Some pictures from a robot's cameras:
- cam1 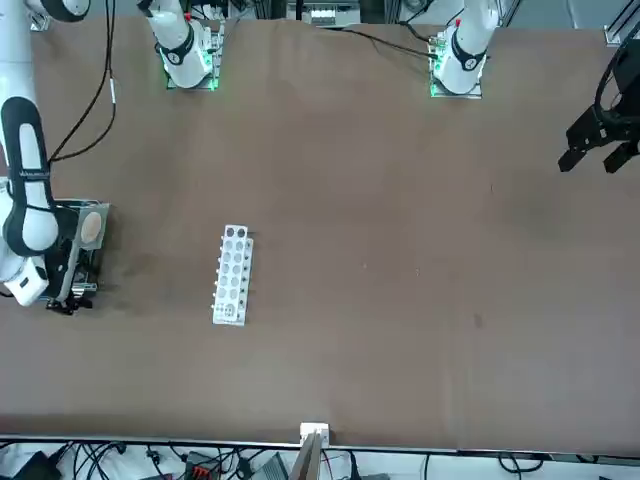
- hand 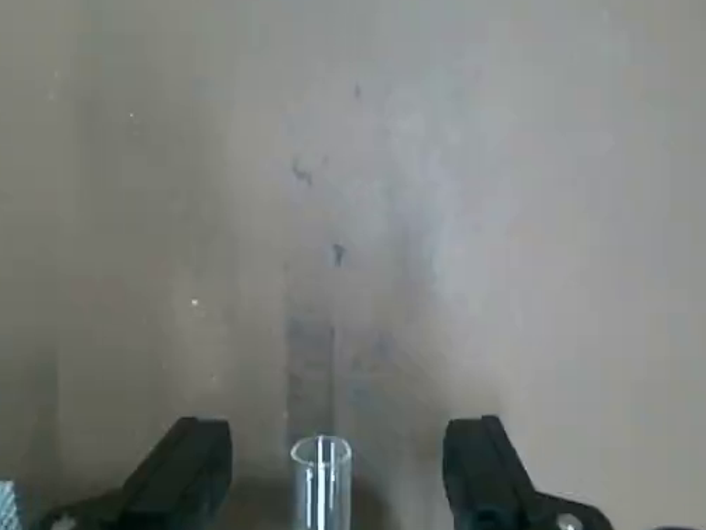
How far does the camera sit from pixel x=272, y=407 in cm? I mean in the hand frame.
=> Looks like 20.7 cm.
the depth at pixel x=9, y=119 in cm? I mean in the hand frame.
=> The depth is 21.5 cm.
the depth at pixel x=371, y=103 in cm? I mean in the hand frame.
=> I'd estimate 21.1 cm.
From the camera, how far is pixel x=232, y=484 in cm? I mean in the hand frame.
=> Close to 20.6 cm.
